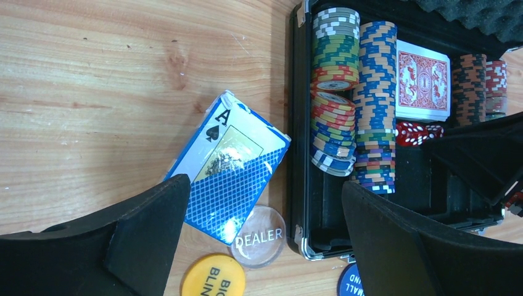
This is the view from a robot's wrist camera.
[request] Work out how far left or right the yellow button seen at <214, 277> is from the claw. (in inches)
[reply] left: 1.5
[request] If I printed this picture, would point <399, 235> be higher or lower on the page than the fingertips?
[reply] lower
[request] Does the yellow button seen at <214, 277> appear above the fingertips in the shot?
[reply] no
